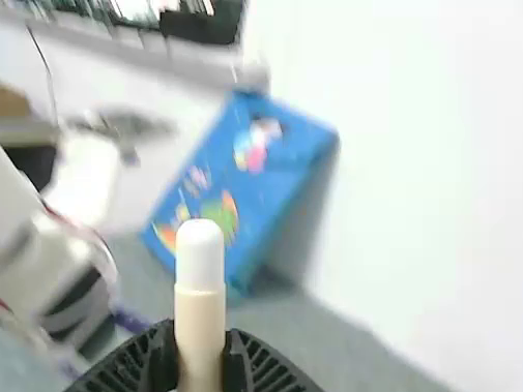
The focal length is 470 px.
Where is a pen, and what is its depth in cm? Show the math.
Location: (200, 300)
Endpoints: (178, 358), (221, 357)
Size in the image = √((221 − 178)² + (358 − 357)²) = 43 px
True size ≈ 1.2 cm
Distance = focal length × true size / size in the image = 470 × 1.2 / 43 = 13.1 cm
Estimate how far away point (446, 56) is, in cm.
45.8
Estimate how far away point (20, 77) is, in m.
1.397
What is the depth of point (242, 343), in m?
0.124
